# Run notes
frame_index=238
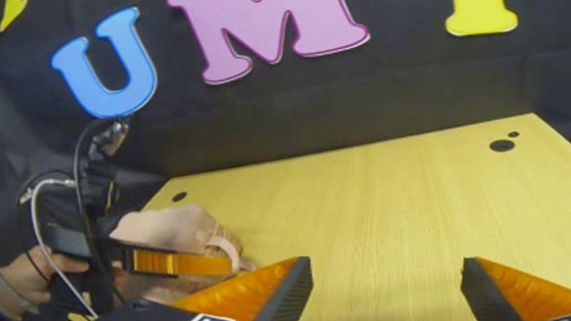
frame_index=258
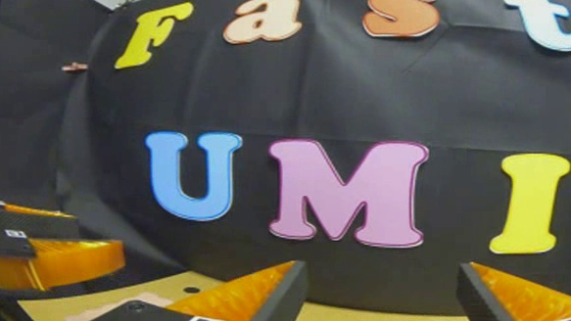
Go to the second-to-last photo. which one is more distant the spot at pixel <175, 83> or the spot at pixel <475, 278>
spot at pixel <175, 83>
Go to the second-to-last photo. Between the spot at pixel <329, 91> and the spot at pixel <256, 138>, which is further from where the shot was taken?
spot at pixel <256, 138>
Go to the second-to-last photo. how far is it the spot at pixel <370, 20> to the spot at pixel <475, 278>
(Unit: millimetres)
541
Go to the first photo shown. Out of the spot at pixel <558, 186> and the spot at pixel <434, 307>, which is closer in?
spot at pixel <434, 307>
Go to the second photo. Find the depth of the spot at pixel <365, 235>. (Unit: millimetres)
625
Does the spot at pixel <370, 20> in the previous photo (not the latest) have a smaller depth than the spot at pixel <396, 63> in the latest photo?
Yes.
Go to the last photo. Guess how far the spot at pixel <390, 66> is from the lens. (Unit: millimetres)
597
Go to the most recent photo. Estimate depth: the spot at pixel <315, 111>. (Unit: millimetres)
668
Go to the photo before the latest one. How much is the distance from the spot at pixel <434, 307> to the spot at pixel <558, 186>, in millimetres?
324
